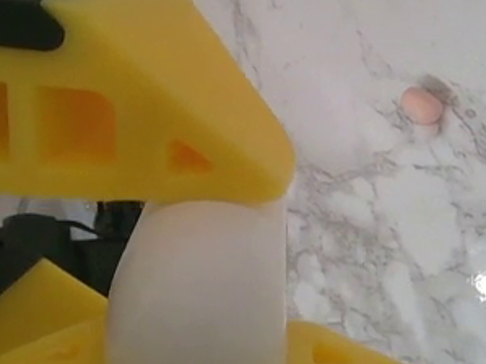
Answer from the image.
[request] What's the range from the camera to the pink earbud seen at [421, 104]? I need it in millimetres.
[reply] 318 millimetres
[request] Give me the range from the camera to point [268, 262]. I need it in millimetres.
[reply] 76 millimetres
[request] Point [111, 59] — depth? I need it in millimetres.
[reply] 74 millimetres
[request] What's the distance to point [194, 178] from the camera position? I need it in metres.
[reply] 0.081 metres
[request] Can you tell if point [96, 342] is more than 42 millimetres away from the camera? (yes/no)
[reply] yes
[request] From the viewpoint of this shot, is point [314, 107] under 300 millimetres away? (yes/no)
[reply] no
